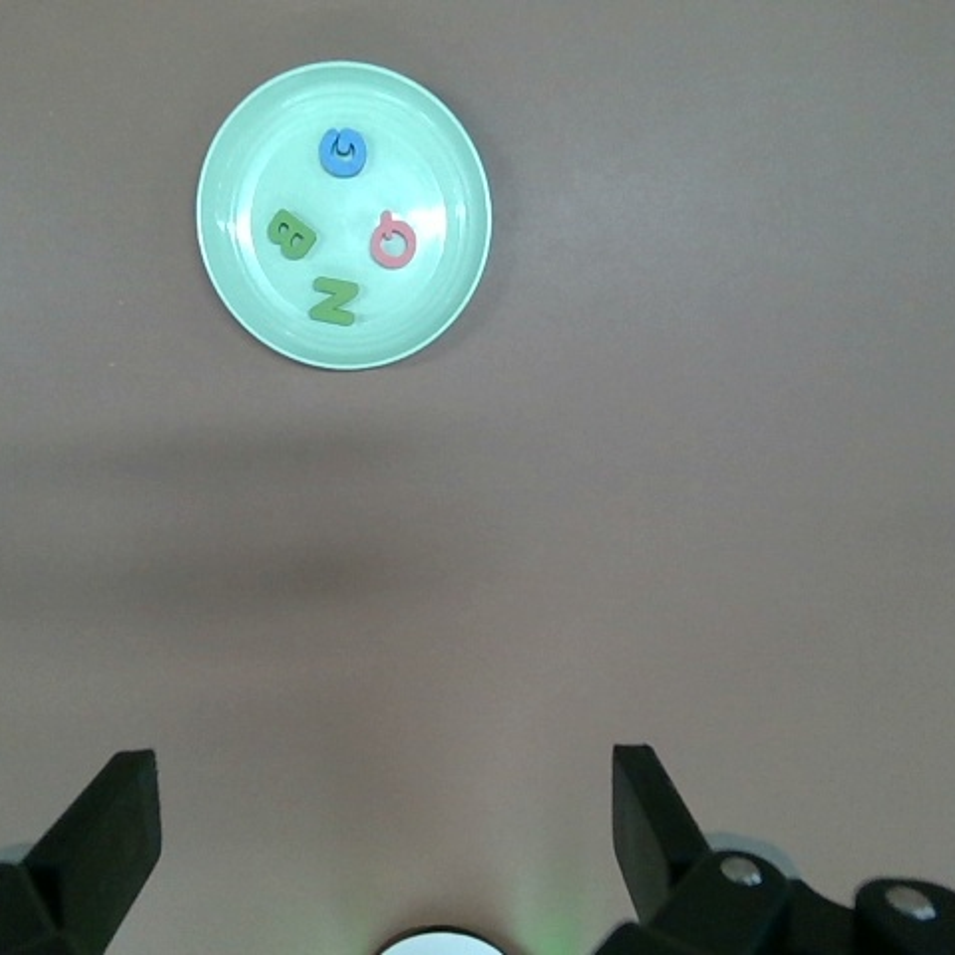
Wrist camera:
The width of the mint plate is 7.9 inches.
